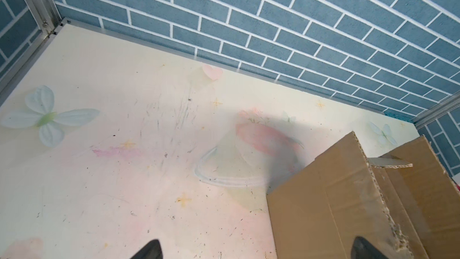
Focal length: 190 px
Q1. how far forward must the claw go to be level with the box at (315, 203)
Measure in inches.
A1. 5.1

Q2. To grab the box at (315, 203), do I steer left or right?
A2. right

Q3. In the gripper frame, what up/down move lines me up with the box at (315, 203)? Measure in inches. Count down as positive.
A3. 4.1

